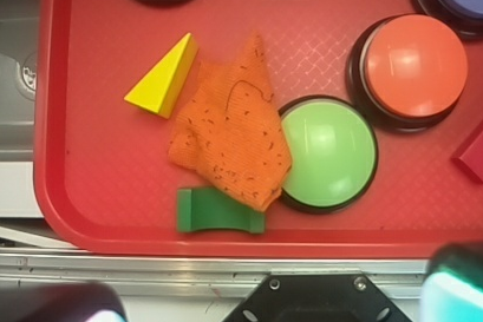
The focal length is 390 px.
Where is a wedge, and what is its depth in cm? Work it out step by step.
Position in the image: (162, 76)
Edges: (146, 109), (176, 44)
Size in pixels = sqrt((176 - 146)^2 + (109 - 44)^2) = 72 px
True size: about 5.0 cm
Distance from the camera = focal length * true size / size in pixels = 390 * 5.0 / 72 = 27.1 cm
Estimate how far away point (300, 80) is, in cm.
29.4
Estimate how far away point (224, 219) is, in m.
0.283
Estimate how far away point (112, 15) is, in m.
0.294
